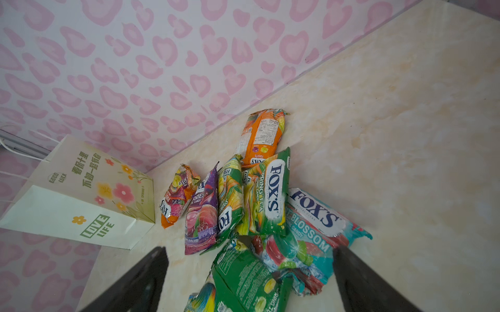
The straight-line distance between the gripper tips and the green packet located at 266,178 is 20.8 cm.
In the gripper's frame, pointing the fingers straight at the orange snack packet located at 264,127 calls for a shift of 3.4 cm right and 3.0 cm down.
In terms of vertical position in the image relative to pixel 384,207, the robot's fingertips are further down.
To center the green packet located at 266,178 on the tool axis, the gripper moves 3.0 cm right and 7.7 cm down.
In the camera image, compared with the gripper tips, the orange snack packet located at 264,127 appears higher.
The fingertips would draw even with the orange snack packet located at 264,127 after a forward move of 31.1 cm.
